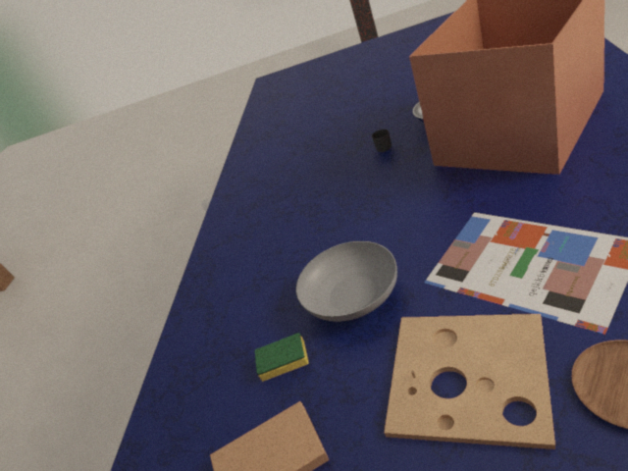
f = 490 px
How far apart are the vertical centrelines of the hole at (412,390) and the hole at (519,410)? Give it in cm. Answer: 14.8 centimetres
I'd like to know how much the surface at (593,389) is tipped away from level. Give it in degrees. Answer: 0 degrees
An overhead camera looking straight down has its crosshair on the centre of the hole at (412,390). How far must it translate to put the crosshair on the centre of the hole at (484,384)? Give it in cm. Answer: 10.4 centimetres
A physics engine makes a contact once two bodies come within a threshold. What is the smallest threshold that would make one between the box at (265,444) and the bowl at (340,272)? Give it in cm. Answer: 15.0 centimetres
